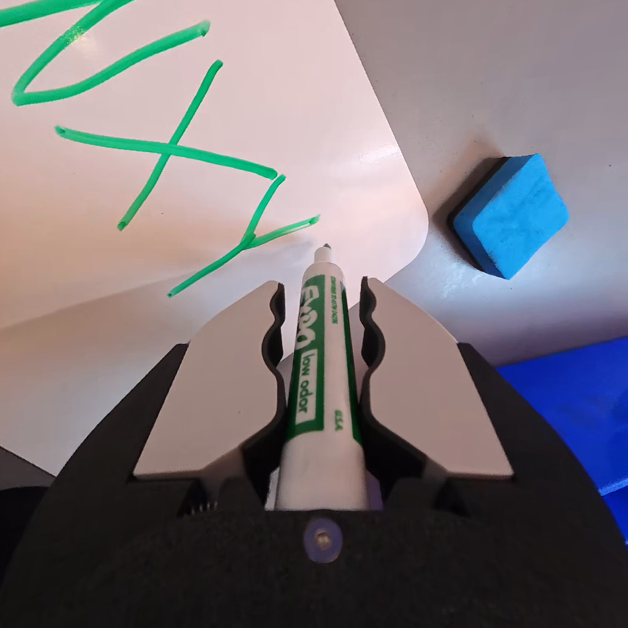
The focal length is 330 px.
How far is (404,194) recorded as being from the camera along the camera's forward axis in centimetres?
16.9

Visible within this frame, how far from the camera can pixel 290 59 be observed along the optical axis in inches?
5.24

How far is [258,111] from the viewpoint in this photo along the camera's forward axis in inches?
5.41

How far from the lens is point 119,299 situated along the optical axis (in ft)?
0.492

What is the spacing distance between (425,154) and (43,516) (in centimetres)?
18.7

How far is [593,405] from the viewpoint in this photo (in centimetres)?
19.0

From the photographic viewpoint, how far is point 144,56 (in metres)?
0.120

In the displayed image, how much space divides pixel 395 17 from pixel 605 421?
0.732 ft

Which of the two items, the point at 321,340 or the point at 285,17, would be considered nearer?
the point at 321,340

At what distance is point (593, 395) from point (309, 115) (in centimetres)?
22.6

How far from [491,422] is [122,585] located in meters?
0.070

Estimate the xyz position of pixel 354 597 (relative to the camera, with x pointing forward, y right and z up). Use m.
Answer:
(0.045, 0.006, -0.037)

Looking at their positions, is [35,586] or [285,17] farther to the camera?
[285,17]

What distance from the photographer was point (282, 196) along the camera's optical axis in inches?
6.01

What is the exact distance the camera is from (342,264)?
6.83 inches

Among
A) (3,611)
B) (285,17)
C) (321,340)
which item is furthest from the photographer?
(285,17)

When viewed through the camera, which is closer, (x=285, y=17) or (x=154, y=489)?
(x=154, y=489)

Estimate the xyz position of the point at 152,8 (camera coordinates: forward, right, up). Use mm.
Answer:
(116, -56, 108)

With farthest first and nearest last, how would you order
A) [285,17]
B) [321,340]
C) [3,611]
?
[285,17] → [321,340] → [3,611]

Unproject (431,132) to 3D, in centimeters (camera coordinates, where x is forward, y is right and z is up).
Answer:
(16.1, 5.9, 9.1)

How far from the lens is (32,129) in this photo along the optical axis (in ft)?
0.394

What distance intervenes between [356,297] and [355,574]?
0.145m

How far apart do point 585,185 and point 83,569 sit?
28.1 cm
